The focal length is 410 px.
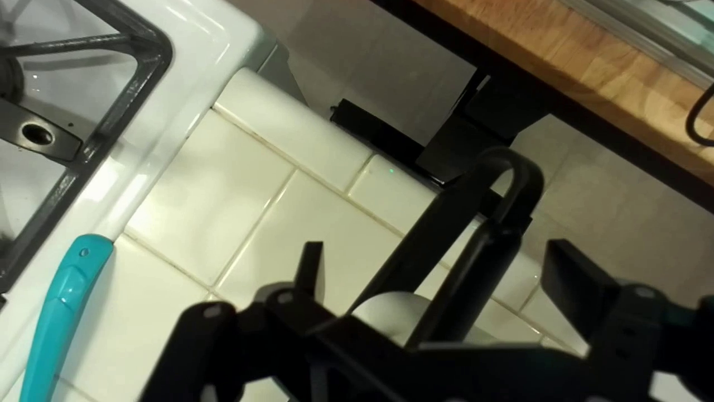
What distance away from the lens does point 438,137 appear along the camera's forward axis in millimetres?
769

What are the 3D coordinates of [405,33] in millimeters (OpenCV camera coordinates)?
(147, -540, 1302)

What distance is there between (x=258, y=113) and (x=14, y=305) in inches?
9.17

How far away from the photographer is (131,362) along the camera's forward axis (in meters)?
0.301

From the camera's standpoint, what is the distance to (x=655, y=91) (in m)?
0.355

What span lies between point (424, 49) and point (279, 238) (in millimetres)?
1148

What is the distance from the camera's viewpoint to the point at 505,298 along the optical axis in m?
0.306

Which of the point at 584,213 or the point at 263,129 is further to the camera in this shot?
the point at 584,213

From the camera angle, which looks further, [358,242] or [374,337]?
[358,242]

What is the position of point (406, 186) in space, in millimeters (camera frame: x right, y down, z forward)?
(36, -13, 311)

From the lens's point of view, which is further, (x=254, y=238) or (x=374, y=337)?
(x=254, y=238)

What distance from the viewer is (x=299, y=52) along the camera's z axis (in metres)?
1.307

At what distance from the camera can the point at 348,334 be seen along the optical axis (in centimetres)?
9.1

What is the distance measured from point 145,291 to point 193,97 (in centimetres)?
15.0

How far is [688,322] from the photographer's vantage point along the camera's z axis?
4.34 inches

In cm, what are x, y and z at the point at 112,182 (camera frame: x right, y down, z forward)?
(-18.7, -1.6, 31.2)

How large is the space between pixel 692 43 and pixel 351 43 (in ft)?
3.578

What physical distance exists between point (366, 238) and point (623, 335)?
225 mm

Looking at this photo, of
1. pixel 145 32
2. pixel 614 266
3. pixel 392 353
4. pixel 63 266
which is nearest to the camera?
pixel 392 353

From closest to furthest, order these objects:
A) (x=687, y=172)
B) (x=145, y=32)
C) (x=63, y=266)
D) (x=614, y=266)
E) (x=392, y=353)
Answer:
(x=392, y=353)
(x=63, y=266)
(x=145, y=32)
(x=687, y=172)
(x=614, y=266)

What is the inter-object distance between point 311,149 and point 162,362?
0.235m

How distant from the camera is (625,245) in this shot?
127.2 centimetres

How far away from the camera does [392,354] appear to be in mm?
85
